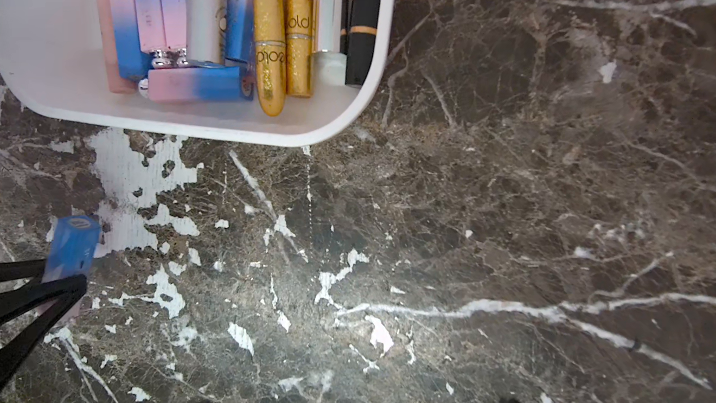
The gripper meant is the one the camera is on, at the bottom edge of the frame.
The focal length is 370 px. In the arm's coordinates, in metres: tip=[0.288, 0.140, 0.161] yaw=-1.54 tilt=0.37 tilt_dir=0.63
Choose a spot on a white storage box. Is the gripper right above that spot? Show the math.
White storage box: at (29, 36)
Going straight down, the gripper lands at: (405, 219)
Offset right in the picture ≈ -0.245 m
Offset up in the picture ≈ 0.110 m
Picture right, in the arm's axes = (cos(yaw), sin(yaw)) = (cos(-1.54), sin(-1.54)) = (0.031, -1.000)
Picture up, in the arm's axes = (-sin(yaw), cos(yaw)) = (1.000, 0.031)
Move = offset right × picture right + offset up × picture up = -0.245 × (0.031, -1.000) + 0.110 × (1.000, 0.031) = (0.102, 0.248) m
Target = tip + move = (0.288, 0.140) + (0.102, 0.248) = (0.390, 0.388) m
Length of the move = √(0.102² + 0.248²) = 0.268 m
Lined up (within 0.02 m)? 0.268 ≥ 0.02, so no
